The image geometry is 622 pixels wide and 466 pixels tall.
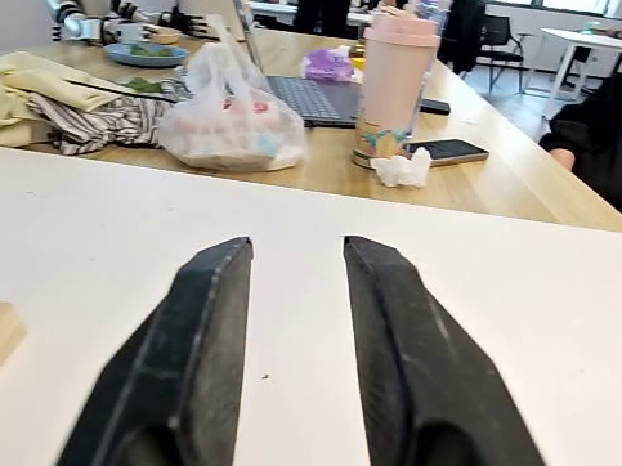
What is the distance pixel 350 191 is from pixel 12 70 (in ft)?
1.384

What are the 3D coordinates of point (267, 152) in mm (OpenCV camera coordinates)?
(-52, -95, 460)

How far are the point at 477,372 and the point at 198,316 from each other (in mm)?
44

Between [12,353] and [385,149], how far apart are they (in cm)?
42.1

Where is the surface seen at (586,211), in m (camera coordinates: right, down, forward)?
(0.320, -0.025, 0.475)

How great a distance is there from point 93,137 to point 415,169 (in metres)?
0.393

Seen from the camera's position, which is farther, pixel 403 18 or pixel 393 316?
pixel 403 18

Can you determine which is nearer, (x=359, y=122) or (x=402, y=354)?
(x=402, y=354)

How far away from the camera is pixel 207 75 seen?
46.6 centimetres

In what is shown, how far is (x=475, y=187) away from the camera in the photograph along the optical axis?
503 millimetres

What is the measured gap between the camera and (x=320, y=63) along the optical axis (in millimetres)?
977

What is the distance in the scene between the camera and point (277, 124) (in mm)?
493

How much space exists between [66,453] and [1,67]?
1.798ft

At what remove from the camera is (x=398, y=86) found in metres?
0.456

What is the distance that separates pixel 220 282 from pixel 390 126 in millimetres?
446

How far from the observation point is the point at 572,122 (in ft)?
2.623

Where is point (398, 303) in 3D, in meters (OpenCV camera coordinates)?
(0.015, 0.012, 0.067)

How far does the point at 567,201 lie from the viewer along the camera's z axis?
496 millimetres

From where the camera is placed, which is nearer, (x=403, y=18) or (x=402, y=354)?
(x=402, y=354)

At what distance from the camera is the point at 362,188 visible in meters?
0.464

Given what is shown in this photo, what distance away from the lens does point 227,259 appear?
7.6cm
